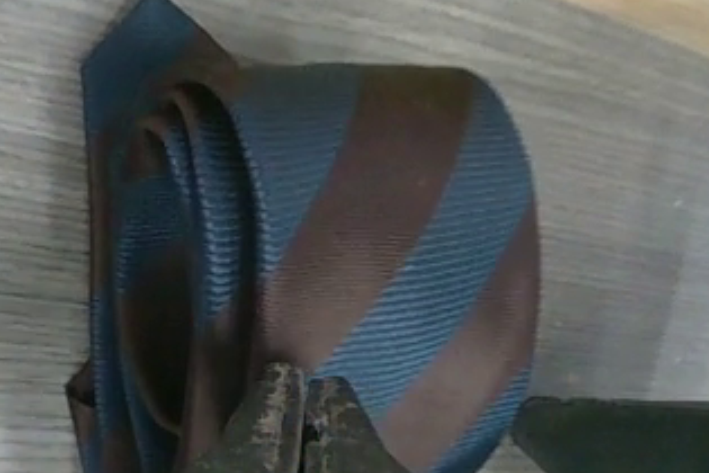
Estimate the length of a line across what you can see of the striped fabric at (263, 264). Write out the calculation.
Physical size ≈ 8.3 cm
Edges: (92, 257), (539, 276)
Apparent size = √((539 - 92)² + (276 - 257)²) = 447 px
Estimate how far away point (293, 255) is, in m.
0.152
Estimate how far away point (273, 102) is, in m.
0.159
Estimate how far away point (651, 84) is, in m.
0.275
